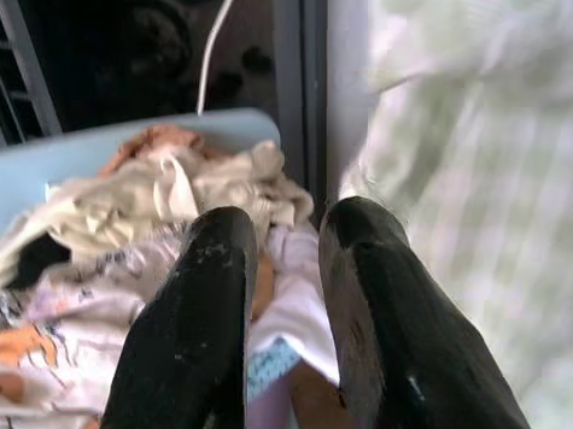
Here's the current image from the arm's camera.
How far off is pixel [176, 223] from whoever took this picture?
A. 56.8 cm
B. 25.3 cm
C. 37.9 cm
C. 37.9 cm
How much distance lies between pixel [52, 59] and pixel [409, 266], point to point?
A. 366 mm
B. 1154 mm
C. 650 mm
B. 1154 mm
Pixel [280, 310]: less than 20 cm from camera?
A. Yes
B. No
B. No
